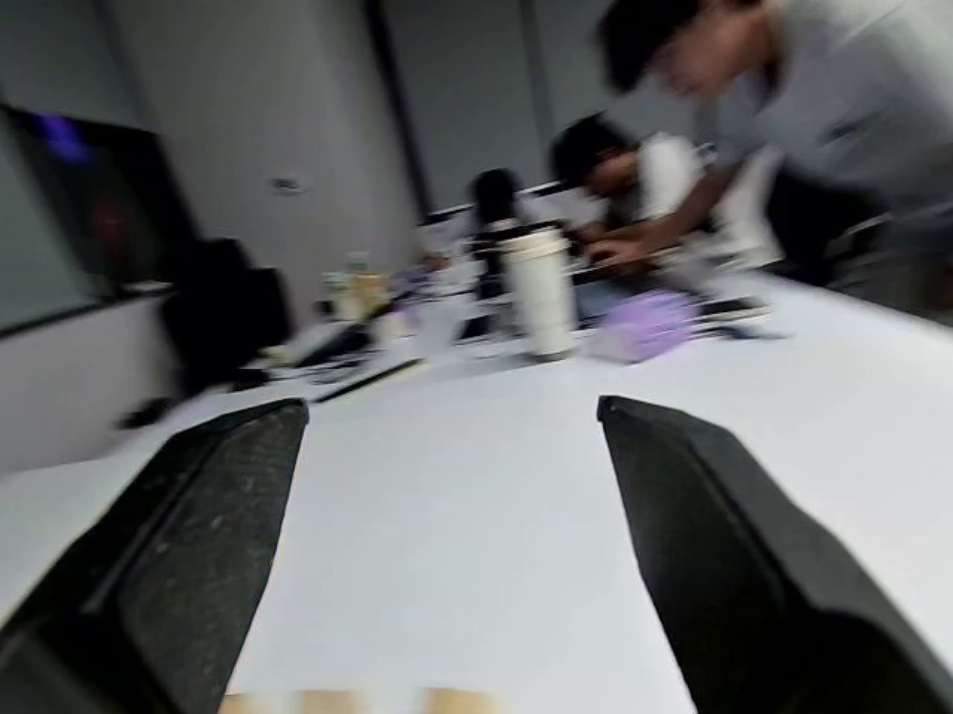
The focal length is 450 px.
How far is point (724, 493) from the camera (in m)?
0.060
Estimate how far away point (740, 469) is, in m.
0.064
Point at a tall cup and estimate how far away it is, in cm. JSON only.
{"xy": [533, 256], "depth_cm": 61.1}
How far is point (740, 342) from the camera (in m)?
0.546
